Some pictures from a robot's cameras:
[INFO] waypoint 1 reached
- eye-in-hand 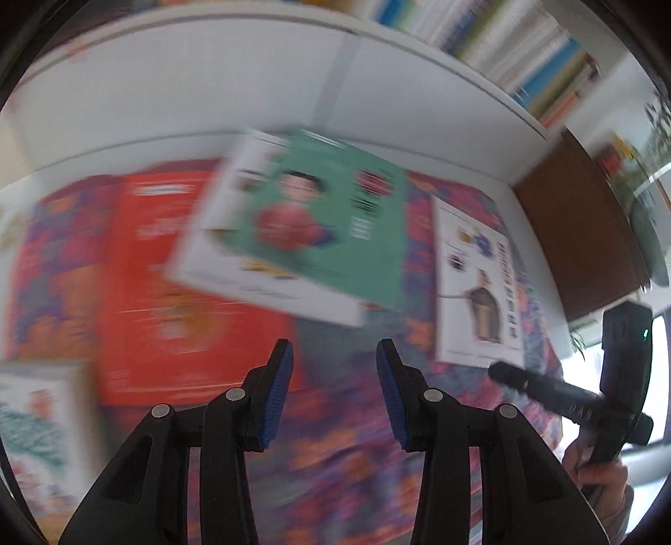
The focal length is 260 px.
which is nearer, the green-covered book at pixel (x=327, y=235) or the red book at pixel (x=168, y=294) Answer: The red book
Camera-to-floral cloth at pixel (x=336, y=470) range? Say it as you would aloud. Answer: One hundred sixty-seven millimetres
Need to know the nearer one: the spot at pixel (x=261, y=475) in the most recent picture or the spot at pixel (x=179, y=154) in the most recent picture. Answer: The spot at pixel (x=261, y=475) in the most recent picture
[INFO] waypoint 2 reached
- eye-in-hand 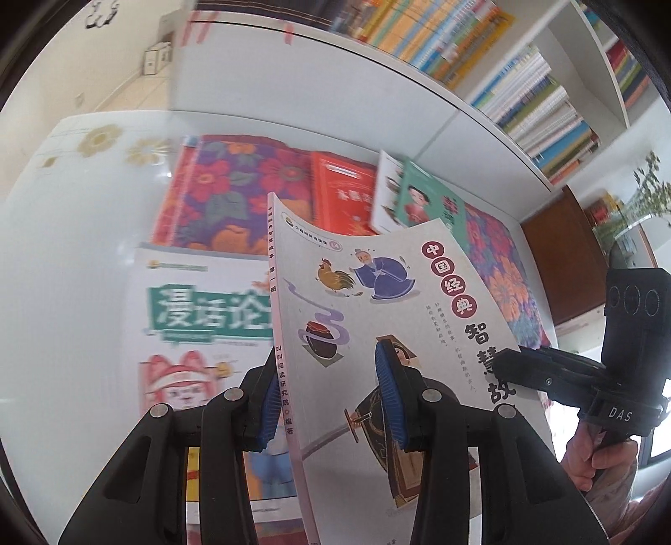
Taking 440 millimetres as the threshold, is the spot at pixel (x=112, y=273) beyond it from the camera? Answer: No
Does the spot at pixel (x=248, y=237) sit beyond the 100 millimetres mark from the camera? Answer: Yes
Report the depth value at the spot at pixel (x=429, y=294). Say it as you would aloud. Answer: One hundred seventy millimetres
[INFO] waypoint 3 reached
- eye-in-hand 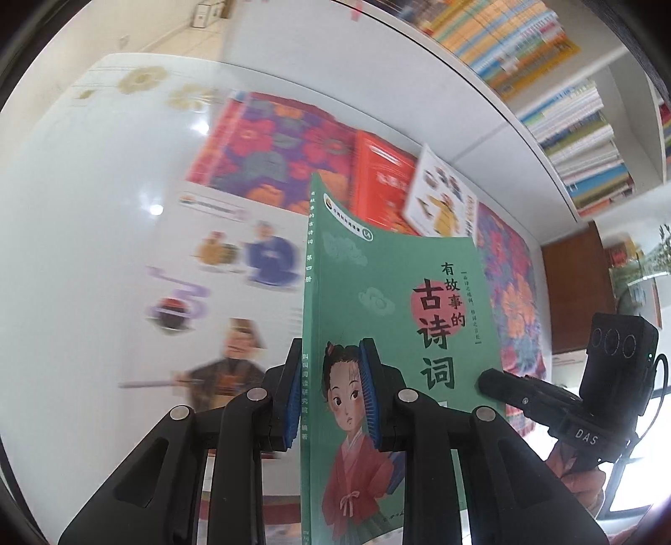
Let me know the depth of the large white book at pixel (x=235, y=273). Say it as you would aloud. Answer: Two hundred fourteen millimetres
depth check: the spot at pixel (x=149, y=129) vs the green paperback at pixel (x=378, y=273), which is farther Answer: The spot at pixel (x=149, y=129)
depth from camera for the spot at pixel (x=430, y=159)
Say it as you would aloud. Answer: Four hundred three millimetres
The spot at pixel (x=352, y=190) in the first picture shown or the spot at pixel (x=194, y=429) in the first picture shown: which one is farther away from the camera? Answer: The spot at pixel (x=352, y=190) in the first picture shown
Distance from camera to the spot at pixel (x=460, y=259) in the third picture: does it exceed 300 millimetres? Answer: No
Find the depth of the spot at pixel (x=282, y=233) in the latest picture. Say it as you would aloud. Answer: Two hundred forty-four millimetres
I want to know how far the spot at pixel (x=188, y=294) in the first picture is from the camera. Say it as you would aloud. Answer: One hundred eighty-four millimetres
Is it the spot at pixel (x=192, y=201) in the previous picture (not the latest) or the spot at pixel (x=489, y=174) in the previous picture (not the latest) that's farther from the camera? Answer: The spot at pixel (x=489, y=174) in the previous picture (not the latest)
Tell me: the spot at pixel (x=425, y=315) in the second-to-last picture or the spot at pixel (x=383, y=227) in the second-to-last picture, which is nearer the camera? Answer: The spot at pixel (x=425, y=315) in the second-to-last picture
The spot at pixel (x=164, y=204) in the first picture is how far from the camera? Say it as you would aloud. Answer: Two hundred three millimetres
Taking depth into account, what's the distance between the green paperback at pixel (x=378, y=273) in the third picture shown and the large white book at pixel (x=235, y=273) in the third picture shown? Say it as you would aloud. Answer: One hundred twenty-seven millimetres
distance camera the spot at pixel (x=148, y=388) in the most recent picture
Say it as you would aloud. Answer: One hundred fifty-nine millimetres
